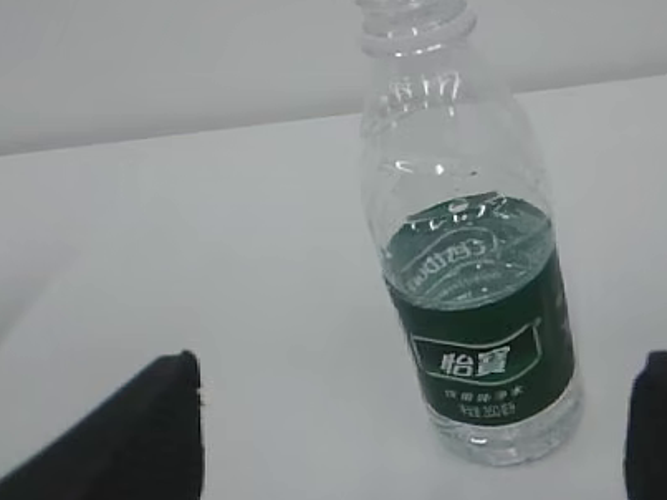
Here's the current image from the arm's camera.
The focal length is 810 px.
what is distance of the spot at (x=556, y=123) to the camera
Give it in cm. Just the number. 47.4
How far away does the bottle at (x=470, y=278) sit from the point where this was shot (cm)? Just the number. 24.3
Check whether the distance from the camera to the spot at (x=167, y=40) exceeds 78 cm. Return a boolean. false
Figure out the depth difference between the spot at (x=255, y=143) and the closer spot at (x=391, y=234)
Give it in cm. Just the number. 30.0
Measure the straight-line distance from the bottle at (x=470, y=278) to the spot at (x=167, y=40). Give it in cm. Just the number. 37.4
